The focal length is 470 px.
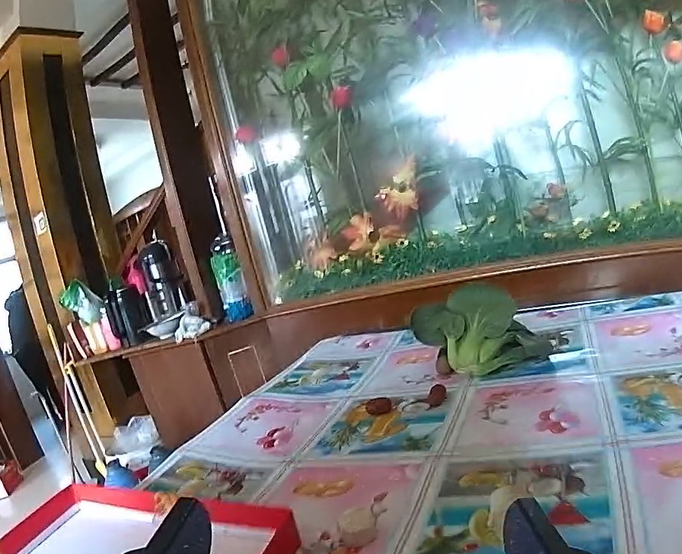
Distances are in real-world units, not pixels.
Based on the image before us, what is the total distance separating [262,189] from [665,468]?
1.527 meters

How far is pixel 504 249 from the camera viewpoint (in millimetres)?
1344

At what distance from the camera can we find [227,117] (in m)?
1.602

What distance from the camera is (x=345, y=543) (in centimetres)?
27.0

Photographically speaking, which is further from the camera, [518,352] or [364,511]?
[518,352]

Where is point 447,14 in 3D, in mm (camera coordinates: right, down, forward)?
(314, -840, 1282)

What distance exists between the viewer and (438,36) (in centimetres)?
130.9

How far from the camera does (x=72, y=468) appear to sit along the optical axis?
1929 mm

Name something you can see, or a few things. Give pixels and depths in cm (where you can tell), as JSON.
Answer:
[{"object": "tray", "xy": [241, 520], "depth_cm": 29.6}, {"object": "green leafy vegetable", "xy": [473, 328], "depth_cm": 49.6}, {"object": "glass flower panel", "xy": [515, 92]}]

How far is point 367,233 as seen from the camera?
58.12 inches

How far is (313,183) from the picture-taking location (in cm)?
154.9

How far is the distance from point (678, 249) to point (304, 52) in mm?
1303

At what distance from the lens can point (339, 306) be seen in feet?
4.876

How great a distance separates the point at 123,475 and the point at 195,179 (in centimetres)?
115.6

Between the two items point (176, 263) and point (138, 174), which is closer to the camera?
point (176, 263)

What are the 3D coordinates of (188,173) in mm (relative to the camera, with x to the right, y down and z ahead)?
(-579, -414, 1716)

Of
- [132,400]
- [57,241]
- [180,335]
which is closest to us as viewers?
[180,335]

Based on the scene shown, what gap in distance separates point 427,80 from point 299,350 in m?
0.985
